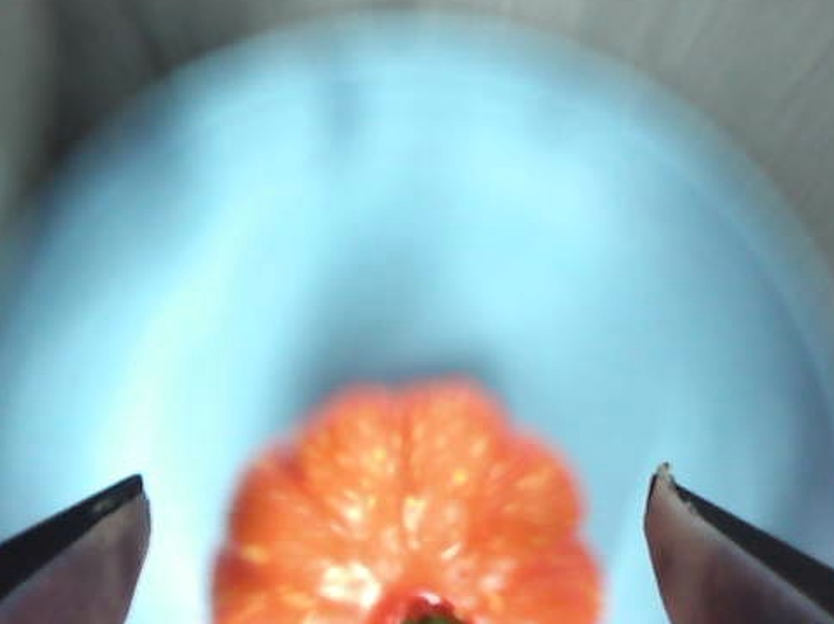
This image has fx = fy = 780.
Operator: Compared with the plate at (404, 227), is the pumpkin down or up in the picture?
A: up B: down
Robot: B
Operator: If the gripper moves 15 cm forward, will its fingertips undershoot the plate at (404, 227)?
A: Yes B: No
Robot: B
